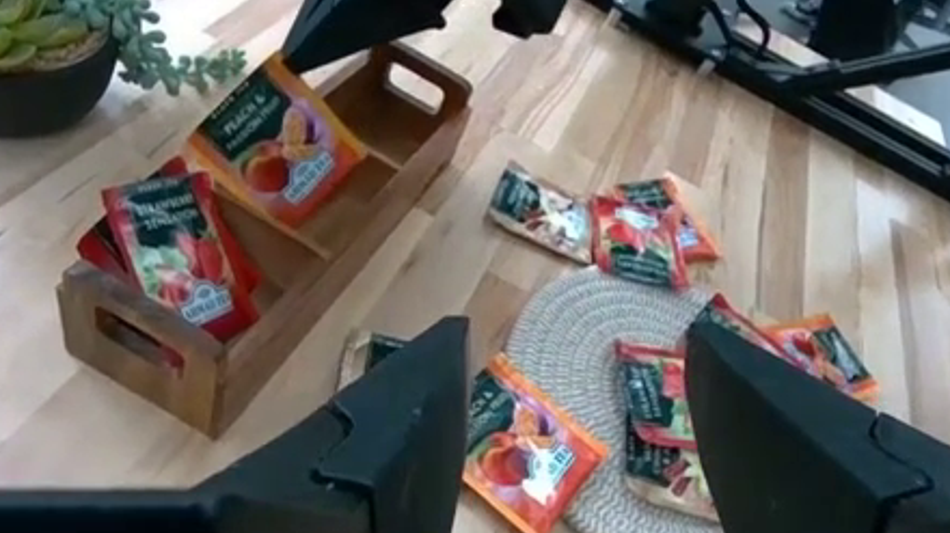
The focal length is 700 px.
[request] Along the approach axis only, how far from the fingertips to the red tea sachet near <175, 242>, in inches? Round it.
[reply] Approximately 7 in.
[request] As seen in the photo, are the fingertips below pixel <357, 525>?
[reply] No.
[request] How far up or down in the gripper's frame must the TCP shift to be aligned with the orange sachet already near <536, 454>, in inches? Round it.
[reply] In the gripper's own frame, the vertical correction needed to align with the orange sachet already near <536, 454> is 6 in down.
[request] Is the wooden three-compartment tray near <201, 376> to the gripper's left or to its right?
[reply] Left, judging by the image.
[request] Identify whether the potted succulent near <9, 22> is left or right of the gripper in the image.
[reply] The potted succulent near <9, 22>? left.
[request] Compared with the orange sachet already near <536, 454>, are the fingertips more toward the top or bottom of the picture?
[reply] The fingertips are nearer the top of the picture than the orange sachet already near <536, 454>.
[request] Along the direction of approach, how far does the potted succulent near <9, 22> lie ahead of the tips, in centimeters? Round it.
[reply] 23 cm or so.
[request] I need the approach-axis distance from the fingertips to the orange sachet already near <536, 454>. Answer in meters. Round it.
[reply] 0.19 m in the pointing direction.
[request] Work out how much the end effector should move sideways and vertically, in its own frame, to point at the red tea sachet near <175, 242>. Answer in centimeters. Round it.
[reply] The alignment correction needed for the red tea sachet near <175, 242> in the end effector's frame is 16 cm to the left and 5 cm down.
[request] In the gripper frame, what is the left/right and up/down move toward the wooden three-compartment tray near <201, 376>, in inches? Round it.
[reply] Move 6 in to the left and 4 in down.
